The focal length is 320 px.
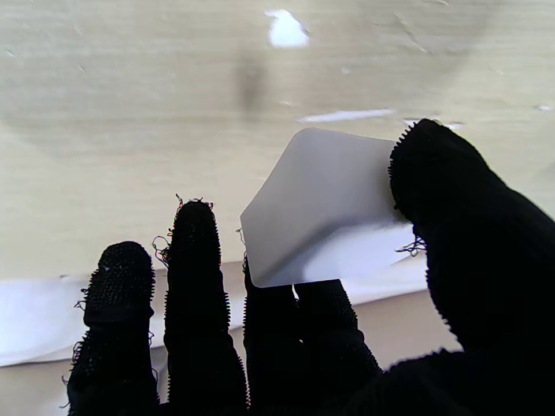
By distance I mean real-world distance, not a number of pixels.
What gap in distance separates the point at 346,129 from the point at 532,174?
24.7 cm

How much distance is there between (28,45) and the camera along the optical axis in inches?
6.02

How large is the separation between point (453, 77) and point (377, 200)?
0.16 m

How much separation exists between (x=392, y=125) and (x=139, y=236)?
1.046 feet

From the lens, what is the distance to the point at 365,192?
0.09 m

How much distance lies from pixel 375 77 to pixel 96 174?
0.23 meters

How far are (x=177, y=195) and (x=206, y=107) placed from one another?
127 mm

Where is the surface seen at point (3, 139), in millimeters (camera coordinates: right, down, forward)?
(-185, -46, 211)

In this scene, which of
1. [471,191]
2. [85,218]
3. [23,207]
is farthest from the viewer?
[85,218]

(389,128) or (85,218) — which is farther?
(85,218)

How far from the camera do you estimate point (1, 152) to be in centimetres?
22.4

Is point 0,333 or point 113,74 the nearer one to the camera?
point 113,74

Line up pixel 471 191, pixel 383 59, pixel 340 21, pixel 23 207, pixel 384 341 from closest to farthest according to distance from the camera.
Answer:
pixel 471 191 → pixel 340 21 → pixel 383 59 → pixel 23 207 → pixel 384 341

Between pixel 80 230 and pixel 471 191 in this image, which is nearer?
pixel 471 191

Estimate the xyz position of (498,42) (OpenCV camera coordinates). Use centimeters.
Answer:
(12.4, -9.3, 17.6)

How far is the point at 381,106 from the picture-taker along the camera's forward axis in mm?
217

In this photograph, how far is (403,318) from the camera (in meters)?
0.52

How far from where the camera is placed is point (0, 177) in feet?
0.82

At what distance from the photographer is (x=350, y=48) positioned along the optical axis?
0.564ft

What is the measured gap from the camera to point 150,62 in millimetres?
168

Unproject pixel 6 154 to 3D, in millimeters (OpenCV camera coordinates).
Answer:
(-197, -39, 227)

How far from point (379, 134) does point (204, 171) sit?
0.485 ft

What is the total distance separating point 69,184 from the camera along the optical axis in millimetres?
272
